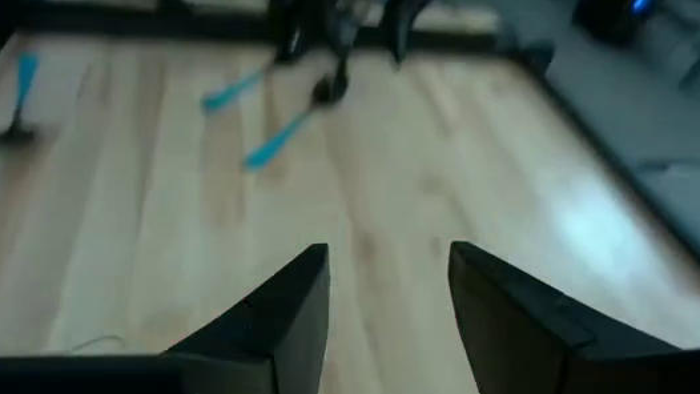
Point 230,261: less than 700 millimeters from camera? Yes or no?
Yes.
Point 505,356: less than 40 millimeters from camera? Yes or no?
No.
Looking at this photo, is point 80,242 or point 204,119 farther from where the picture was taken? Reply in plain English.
Between point 80,242 and point 204,119, the one lying at greater depth is point 204,119.
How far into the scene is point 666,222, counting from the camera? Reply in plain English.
The camera sees point 666,222 at a depth of 477 millimeters.
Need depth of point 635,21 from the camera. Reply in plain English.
The estimated depth of point 635,21 from the camera is 3239 millimeters.
